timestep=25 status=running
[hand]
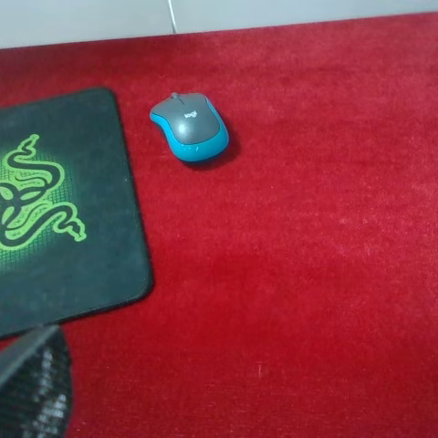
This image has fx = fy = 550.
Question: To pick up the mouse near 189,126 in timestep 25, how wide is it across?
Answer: 0.049 m

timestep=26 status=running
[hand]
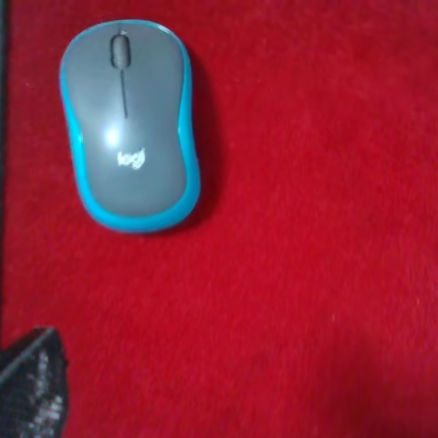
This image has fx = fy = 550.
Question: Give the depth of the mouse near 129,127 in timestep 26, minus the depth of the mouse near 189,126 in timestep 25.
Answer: -0.212 m

